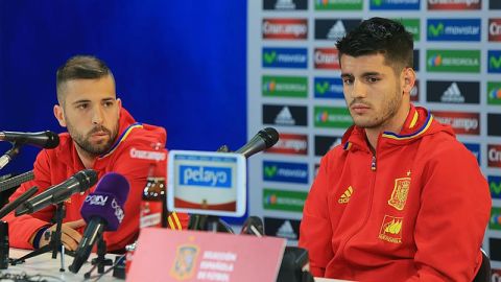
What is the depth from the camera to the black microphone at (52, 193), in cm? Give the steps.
Edges: (16, 215), (96, 171)
Real size across the line of sight: about 25.6 cm
Apparent size = sqrt((96 - 16)^2 + (215 - 171)^2) = 91 px
Focal length: about 1890 px
Depth = focal length * real size / apparent size = 1890 * 25.6 / 91 = 531.7 cm
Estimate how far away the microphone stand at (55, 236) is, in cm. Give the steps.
Edges: (61, 202), (61, 271)
Real size across the line of sight: about 21.6 cm
Apparent size = 271 - 202 = 69 px
Depth = focal length * real size / apparent size = 1890 * 21.6 / 69 = 591.7 cm
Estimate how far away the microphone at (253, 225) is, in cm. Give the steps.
Edges: (240, 232), (264, 232)
Real size across the line of sight: about 5.7 cm
Apparent size = 264 - 240 = 24 px
Depth = focal length * real size / apparent size = 1890 * 5.7 / 24 = 448.9 cm
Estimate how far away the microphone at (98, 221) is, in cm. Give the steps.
Edges: (120, 174), (98, 272)
Real size across the line of sight: about 26.9 cm
Apparent size = sqrt((120 - 98)^2 + (272 - 174)^2) = 100 px
Depth = focal length * real size / apparent size = 1890 * 26.9 / 100 = 508.4 cm
